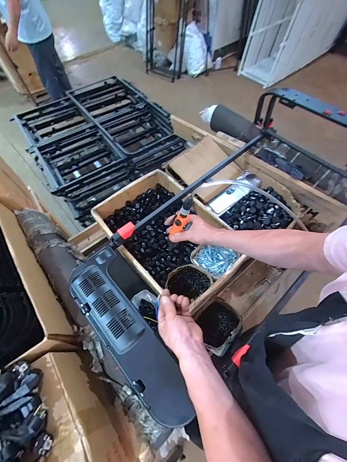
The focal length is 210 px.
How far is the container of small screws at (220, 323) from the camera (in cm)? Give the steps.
Endpoints: (200, 309), (233, 341)
True size: about 15.9 cm
Apparent size = sqrt((233 - 200)^2 + (341 - 309)^2) = 46 px
Distance from the camera = focal length * true size / apparent size = 210 * 15.9 / 46 = 72.6 cm
